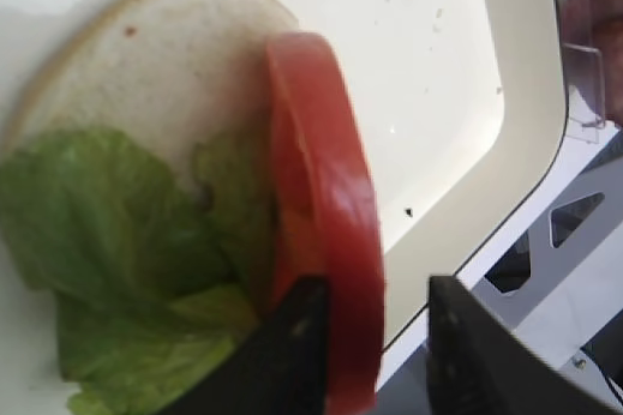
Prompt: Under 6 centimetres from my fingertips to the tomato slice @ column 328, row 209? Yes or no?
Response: Yes

